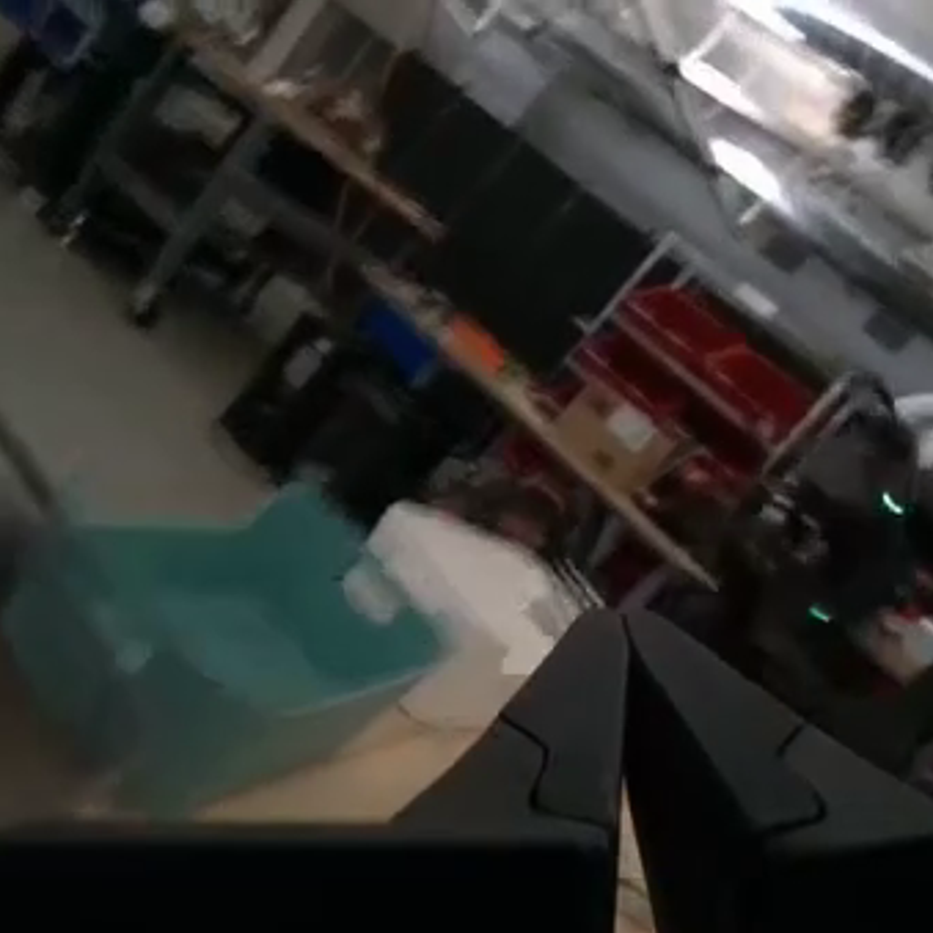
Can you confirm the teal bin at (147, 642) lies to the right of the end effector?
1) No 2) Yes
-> 1)
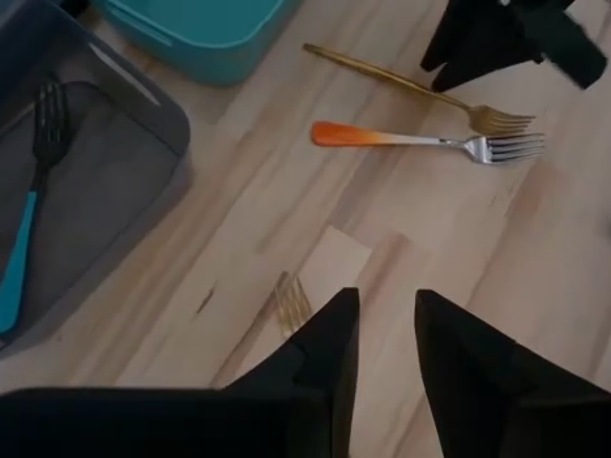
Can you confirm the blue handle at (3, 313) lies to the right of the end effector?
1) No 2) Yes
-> 1)
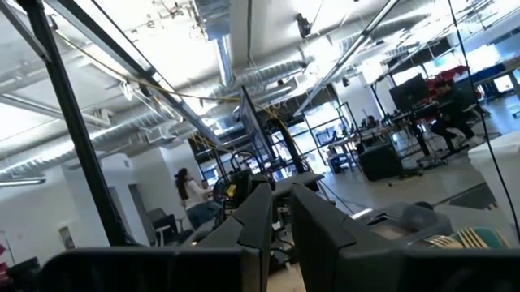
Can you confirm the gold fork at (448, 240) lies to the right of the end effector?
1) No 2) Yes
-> 2)
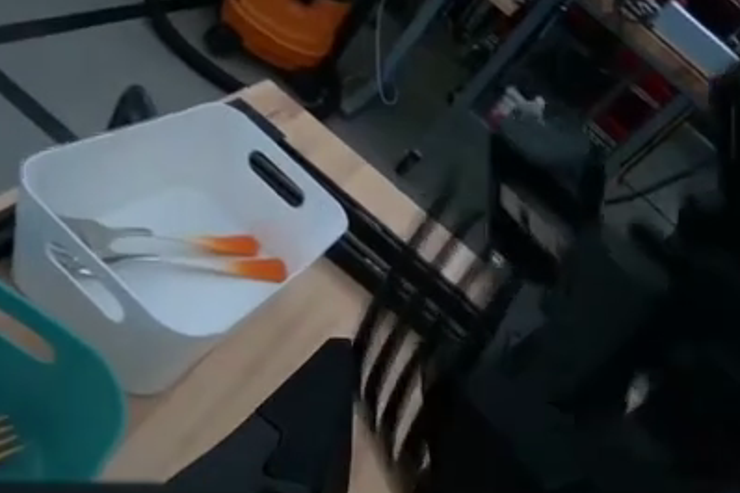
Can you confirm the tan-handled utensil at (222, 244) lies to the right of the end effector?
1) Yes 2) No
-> 2)
